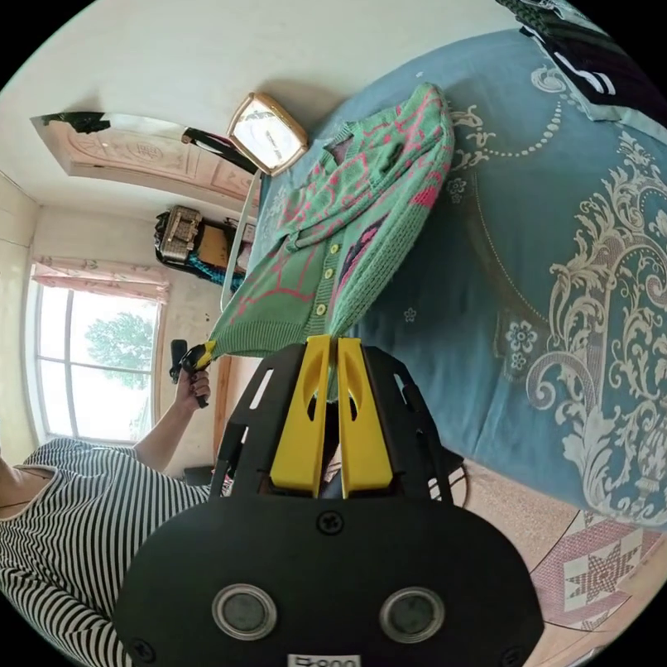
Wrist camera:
| pixel (472, 440) range from camera | 0.28 metres |
| 3D distance between pixel (203, 223) and pixel (208, 191) | 0.53 metres |
| pixel (465, 231)–pixel (472, 440) distance | 0.34 metres |
| estimated depth of pixel (202, 215) | 2.40 metres |
| front-most of pixel (203, 223), pixel (471, 338) | pixel (471, 338) |
| pixel (208, 191) camera depth | 2.03 metres |
| pixel (465, 231) depth (from camera) | 0.34 metres |
